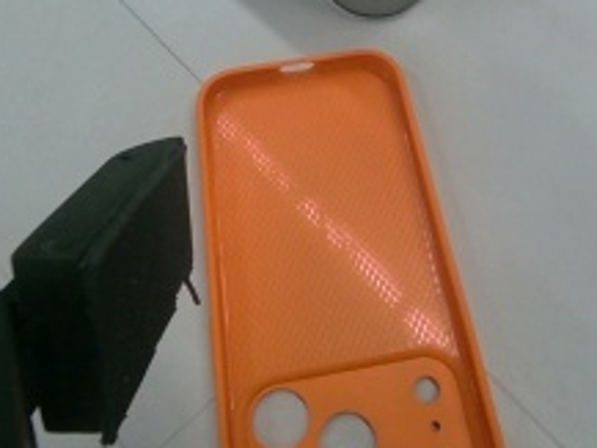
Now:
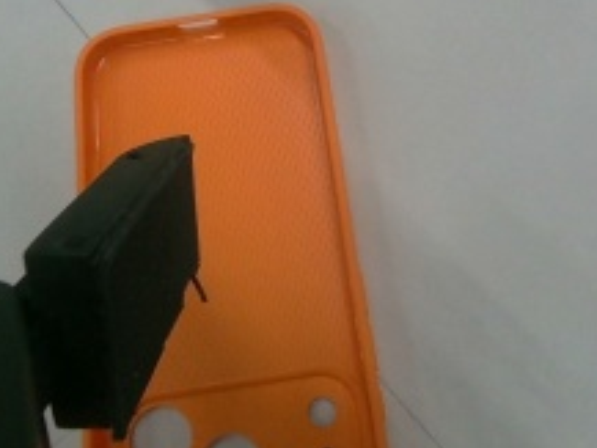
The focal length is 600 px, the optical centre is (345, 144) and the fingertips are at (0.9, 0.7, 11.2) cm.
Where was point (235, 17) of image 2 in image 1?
[328, 61]
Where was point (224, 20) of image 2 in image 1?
[319, 64]
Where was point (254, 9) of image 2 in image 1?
[345, 53]
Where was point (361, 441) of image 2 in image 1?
[467, 414]
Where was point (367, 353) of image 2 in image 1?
[466, 332]
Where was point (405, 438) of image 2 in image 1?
[504, 412]
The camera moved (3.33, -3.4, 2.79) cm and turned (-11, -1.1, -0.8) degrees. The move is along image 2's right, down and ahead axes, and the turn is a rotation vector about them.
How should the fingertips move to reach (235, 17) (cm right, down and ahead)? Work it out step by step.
Same point in image 1: (328, 61)
Lens distortion: small
With the camera's turn undone = (328, 61) rotated by (11, 1.1, 0.8) degrees = (341, -61)
Shift in x = 341 - 235 = 106 px
Pixels from centre = 341 - 345 = -4 px
Depth = (focal length × move right - pixels from centre × move ahead) / shift = (600 × 3.33 - (-4) × 2.79) / 106 = (1998 - (-11.16)) / 106 = 2009.16 / 106 = 19.0 cm
Right of the camera = (x - centre x) × depth / focal length = (235 - 345) × 19.0 / 600 = -3.5 cm
Down from the camera = (y - centre y) × depth / focal length = (17 - 144) × 19.0 / 600 = -4.0 cm
From the fingertips = (right, down, depth) - fingertips = (-3.5, -4.0, 19.0) - (0.9, 0.7, 11.2) = (-4.4, -4.7, 7.8) cm
Between the fingers? no
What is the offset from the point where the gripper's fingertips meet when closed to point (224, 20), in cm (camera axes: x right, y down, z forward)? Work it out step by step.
Same point in image 1: (319, 64)
Lens distortion: small
With the camera's turn undone = (319, 64) rotated by (11, 1.1, 0.8) degrees = (332, -58)
Shift in x = 332 - 224 = 108 px
Pixels from centre = 332 - 345 = -13 px
Depth = (focal length × move right - pixels from centre × move ahead) / shift = (600 × 3.33 - (-13) × 2.79) / 108 = (1998 - (-36.27)) / 108 = 2034.27 / 108 = 18.8 cm
Right of the camera = (x - centre x) × depth / focal length = (224 - 345) × 18.8 / 600 = -3.8 cm
Down from the camera = (y - centre y) × depth / focal length = (20 - 144) × 18.8 / 600 = -3.9 cm
From the fingertips = (right, down, depth) - fingertips = (-3.8, -3.9, 18.8) - (0.9, 0.7, 11.2) = (-4.7, -4.6, 7.6) cm
Between the fingers? no
